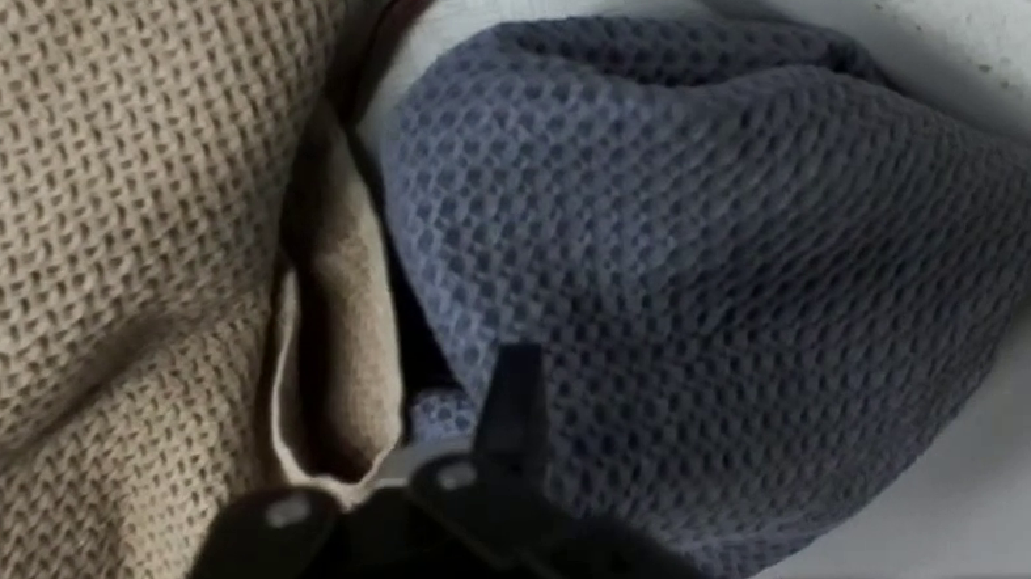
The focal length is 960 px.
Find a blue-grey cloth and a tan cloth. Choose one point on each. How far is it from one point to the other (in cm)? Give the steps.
Blue-grey cloth: pixel (694, 199), depth: about 18.0 cm
Tan cloth: pixel (39, 136), depth: about 19.6 cm
Gap across the image: about 13.4 cm
Depth gap = 19.6 - 18.0 = 1.6 cm
Total distance = sqrt(gap across the image^2 + depth gap^2) = sqrt(13.4^2 + 1.6^2) = 13.5 cm
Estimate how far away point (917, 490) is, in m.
0.277
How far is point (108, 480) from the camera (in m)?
0.225
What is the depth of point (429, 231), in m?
0.185
